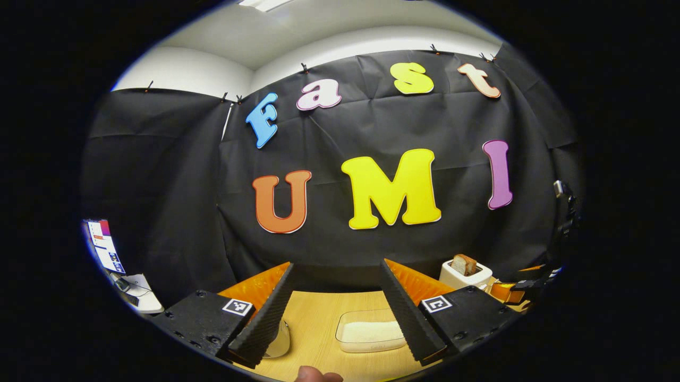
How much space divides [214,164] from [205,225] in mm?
415

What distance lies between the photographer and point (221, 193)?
79.1 cm

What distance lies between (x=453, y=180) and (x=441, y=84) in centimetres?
46.7

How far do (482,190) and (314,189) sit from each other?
0.646 meters

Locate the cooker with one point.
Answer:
(279,343)

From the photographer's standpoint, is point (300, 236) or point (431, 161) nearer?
point (431, 161)

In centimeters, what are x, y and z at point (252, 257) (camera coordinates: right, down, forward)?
(-45.0, 37.3, 73.1)

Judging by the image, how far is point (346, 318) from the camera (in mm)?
427

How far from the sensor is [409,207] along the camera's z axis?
508 mm

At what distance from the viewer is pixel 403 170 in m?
0.512

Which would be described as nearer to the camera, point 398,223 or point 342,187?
point 398,223

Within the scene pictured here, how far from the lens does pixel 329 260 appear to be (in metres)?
0.601

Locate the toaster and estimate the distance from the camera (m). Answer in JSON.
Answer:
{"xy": [465, 271], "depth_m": 0.361}

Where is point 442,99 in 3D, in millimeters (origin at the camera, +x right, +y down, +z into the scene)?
(401, -414, 461)

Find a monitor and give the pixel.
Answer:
(104,246)

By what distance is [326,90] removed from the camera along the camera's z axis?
0.635 metres

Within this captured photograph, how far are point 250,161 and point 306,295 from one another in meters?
0.807

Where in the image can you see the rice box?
[371, 335]

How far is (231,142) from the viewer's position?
2.780 feet

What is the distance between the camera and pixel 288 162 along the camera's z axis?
2.357 ft
